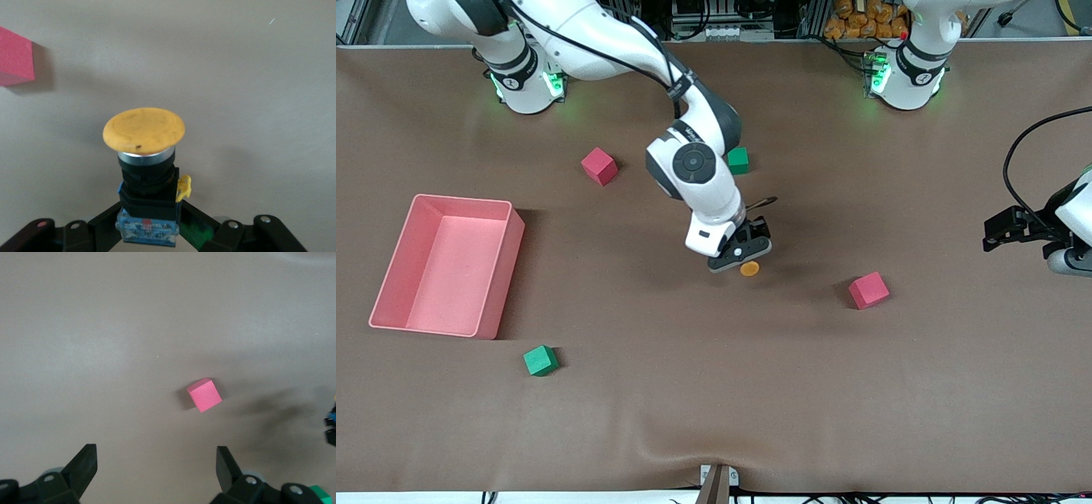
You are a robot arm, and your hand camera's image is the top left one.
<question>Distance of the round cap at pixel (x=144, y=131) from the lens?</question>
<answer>~0.09 meters</answer>
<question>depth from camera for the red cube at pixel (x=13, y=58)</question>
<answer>~0.25 meters</answer>
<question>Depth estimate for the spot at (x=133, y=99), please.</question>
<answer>~0.26 meters</answer>
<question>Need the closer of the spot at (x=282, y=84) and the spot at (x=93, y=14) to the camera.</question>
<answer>the spot at (x=282, y=84)</answer>
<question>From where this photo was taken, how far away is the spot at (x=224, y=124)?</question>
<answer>~0.23 meters</answer>
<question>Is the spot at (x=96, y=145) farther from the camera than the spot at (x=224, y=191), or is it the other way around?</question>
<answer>the spot at (x=96, y=145)</answer>
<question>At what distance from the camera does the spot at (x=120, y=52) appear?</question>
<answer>~0.26 meters</answer>
